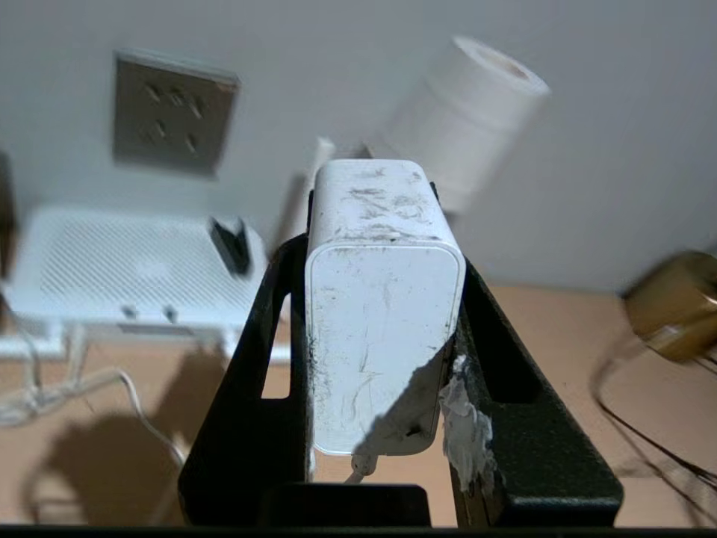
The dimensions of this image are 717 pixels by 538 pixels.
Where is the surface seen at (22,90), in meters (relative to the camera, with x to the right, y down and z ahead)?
(-0.241, -0.128, 0.331)

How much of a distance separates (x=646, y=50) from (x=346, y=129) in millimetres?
301

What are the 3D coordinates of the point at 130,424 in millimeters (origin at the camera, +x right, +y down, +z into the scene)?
(-179, 122, 365)

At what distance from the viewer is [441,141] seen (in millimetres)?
343

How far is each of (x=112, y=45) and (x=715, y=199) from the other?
731 mm

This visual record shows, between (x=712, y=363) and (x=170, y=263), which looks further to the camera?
(x=712, y=363)

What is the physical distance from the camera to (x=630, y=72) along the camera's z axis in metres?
0.49

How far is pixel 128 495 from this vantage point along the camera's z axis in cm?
33.0

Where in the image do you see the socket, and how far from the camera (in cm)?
(174, 113), 36.1 cm

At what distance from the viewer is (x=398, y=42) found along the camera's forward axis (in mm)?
380

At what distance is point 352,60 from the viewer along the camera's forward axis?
37.7 centimetres

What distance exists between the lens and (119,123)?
0.36m

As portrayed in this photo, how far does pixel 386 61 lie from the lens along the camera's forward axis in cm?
38.7

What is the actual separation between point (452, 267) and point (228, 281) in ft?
1.23

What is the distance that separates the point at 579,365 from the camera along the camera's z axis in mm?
589

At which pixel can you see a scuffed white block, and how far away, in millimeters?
(383, 298), 94 millimeters

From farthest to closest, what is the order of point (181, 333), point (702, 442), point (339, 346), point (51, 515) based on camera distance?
1. point (702, 442)
2. point (181, 333)
3. point (51, 515)
4. point (339, 346)

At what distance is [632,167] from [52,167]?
608 mm

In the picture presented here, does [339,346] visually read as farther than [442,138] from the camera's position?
No
